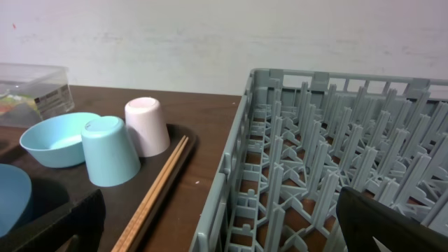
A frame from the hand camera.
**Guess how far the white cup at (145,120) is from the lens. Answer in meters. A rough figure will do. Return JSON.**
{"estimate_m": 0.36}

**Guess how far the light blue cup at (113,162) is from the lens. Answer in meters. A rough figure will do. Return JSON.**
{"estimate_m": 0.31}

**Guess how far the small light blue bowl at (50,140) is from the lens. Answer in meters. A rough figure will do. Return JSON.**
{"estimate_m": 0.40}

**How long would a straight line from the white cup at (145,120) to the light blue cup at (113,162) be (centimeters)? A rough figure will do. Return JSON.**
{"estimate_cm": 8}

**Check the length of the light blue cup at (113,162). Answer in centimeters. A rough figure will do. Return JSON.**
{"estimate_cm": 10}

